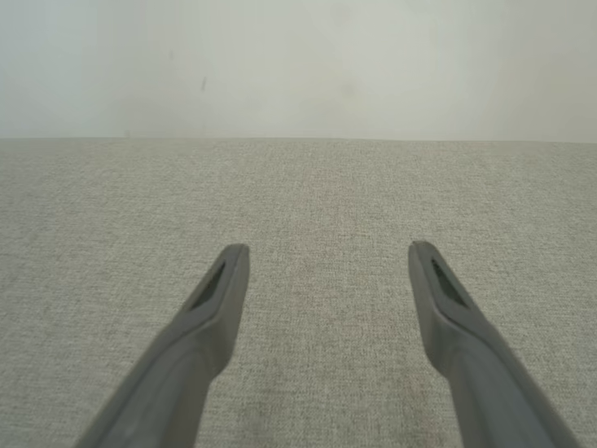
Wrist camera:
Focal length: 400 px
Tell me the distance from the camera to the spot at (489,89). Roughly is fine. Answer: 18 inches from the camera.
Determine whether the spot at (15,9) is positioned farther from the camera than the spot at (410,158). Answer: yep
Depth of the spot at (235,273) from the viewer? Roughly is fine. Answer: Close to 4 inches.
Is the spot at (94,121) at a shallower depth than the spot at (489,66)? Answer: nope
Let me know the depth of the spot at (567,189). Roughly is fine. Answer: About 10 inches from the camera.
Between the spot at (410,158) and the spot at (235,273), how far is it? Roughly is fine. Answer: It comes to 9 inches.
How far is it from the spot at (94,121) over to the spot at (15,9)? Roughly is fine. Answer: Just about 6 inches.
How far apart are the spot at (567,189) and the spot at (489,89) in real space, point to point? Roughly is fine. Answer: I get 10 inches.
